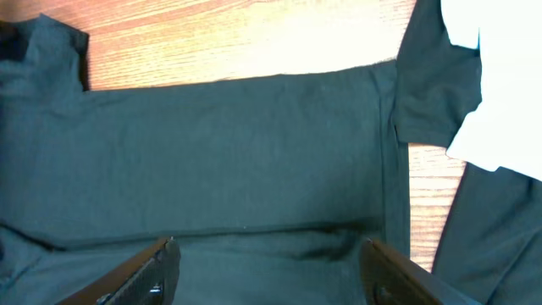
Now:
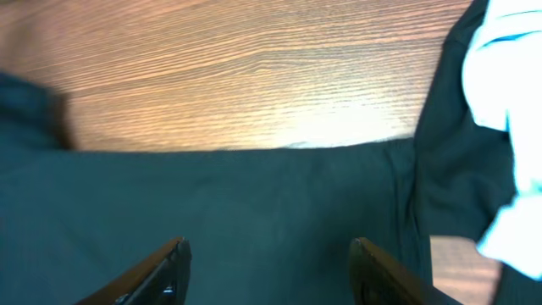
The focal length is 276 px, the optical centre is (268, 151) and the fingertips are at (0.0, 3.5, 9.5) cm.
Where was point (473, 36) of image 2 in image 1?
out of view
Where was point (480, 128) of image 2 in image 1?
[454, 47]
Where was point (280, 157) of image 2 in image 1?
[277, 83]
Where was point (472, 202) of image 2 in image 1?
[444, 111]
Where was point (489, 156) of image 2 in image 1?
[460, 69]
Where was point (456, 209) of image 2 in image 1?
[430, 119]
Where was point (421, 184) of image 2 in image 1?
[400, 98]
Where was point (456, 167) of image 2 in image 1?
[432, 81]
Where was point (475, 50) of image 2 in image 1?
out of view
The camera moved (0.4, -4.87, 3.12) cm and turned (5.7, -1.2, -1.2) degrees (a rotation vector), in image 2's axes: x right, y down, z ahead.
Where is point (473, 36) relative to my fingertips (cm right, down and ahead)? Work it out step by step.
Same point in image 1: out of view, so can't triangulate
Estimated depth ~ 23.0 cm
Right of the camera ~ 17.4 cm
Down from the camera ~ -9.8 cm
From the fingertips = (right, down, depth) - fingertips = (17.4, -9.8, 23.0) - (0.0, 3.5, 9.5) = (17.4, -13.3, 13.5) cm
Is that point where the fingertips would close? no
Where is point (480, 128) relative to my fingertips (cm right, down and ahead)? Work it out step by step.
Same point in image 1: (454, 47)
Lens distortion: small
Without the rotation = (454, 47) rotated by (-5.7, 1.2, 1.2) degrees = (458, 80)
Disparity in y = 80 - 128 = -48 px
Pixels from centre = 80 - 151 = -71 px
Depth = (focal length * move down - pixels from centre * move ahead) / disparity = (276 * (-4.87) - (-71) * 3.12) / (-48) = (-1344.12 - (-221.52)) / (-48) = -1122.6 / (-48) = 23.4 cm
Right of the camera ~ 18.3 cm
Down from the camera ~ -2.0 cm
From the fingertips = (right, down, depth) - fingertips = (18.3, -2.0, 23.4) - (0.0, 3.5, 9.5) = (18.3, -5.5, 13.9) cm
Is that point where the fingertips would close? no
